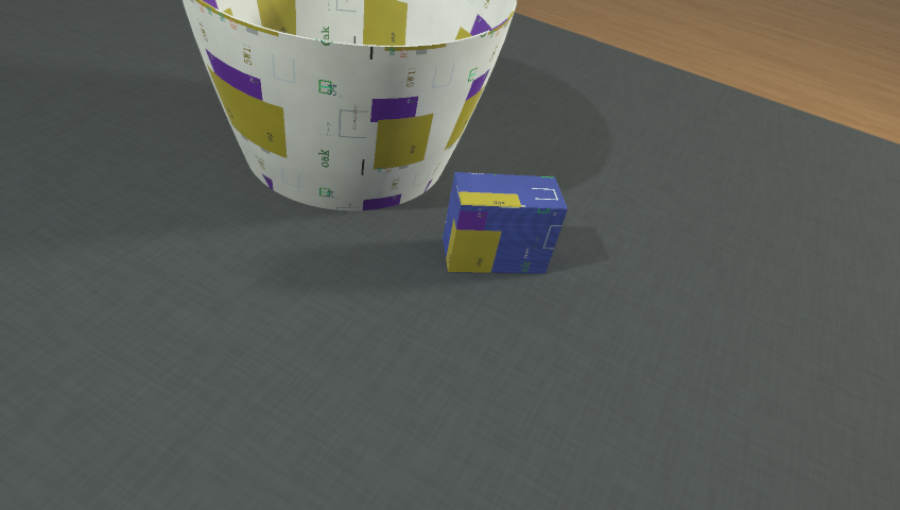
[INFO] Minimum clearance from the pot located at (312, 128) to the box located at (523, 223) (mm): 34 millimetres
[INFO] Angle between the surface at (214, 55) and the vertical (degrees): 11 degrees
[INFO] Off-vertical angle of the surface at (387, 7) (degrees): 12 degrees
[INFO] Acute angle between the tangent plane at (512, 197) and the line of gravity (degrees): 90 degrees
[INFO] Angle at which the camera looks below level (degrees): 42 degrees
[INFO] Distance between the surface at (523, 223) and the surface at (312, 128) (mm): 161 millimetres
